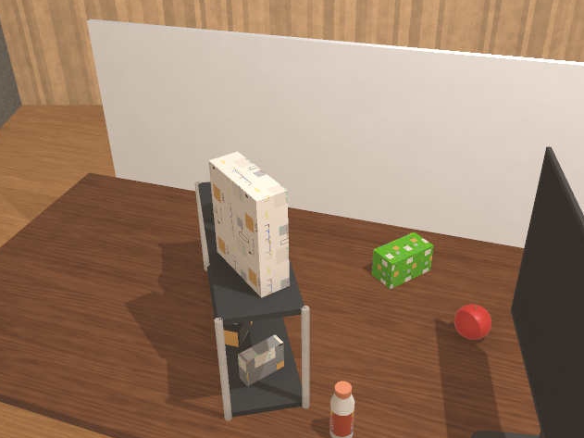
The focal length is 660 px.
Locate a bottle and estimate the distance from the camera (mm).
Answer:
(341, 412), 1185 mm

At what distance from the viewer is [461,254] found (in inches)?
67.13

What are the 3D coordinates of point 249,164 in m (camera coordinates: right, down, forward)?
(-0.076, -0.097, 1.173)

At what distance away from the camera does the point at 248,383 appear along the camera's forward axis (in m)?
1.323

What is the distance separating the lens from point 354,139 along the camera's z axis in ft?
6.184

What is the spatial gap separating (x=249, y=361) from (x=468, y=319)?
18.76 inches

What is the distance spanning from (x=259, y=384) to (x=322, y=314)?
0.261 m

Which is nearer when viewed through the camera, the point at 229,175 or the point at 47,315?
the point at 229,175

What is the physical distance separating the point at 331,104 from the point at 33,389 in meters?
1.058

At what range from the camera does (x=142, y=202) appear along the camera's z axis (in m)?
1.937

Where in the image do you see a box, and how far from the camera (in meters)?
(402, 259), 1.563 meters

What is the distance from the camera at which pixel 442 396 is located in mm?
1318

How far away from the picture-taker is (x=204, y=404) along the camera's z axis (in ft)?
4.285

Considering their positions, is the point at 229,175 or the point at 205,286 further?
the point at 205,286

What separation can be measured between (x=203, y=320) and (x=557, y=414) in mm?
791

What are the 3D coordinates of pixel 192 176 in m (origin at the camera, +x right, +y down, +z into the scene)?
(-0.328, -0.140, 2.154)

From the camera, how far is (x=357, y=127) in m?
1.862

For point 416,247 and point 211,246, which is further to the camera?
point 416,247

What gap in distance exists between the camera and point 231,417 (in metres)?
1.275
